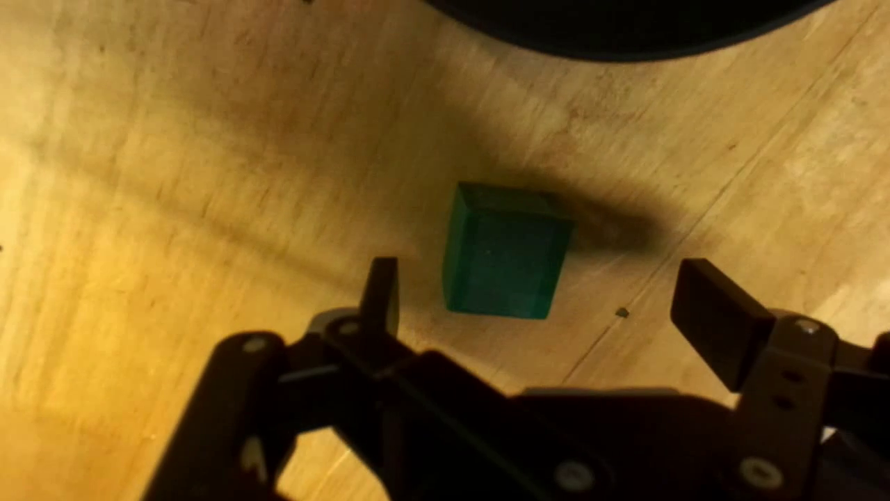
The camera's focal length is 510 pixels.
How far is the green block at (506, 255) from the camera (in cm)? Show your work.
Real size ≈ 4.1 cm
Edge pixels: (497, 315), (517, 189)
Size in pixels = √((517 − 497)² + (315 − 189)²) = 128 px
Distance from the camera = focal length × real size ÷ size in pixels = 510 × 4.1 ÷ 128 = 16.3 cm
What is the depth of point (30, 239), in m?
0.167
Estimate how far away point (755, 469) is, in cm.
6.9
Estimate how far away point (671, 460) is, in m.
0.080
